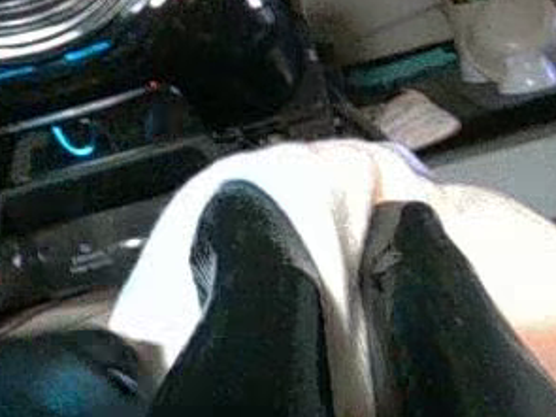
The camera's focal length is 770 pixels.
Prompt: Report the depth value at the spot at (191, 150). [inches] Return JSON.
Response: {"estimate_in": 28.2}

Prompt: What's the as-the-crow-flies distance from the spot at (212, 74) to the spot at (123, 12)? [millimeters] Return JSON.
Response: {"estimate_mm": 96}

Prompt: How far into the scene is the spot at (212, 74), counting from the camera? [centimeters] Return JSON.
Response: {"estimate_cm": 69.9}

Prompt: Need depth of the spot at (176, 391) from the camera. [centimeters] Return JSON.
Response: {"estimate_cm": 6.7}

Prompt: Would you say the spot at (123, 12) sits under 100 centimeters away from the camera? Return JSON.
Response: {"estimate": true}

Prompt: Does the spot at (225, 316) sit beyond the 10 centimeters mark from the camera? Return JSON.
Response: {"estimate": false}

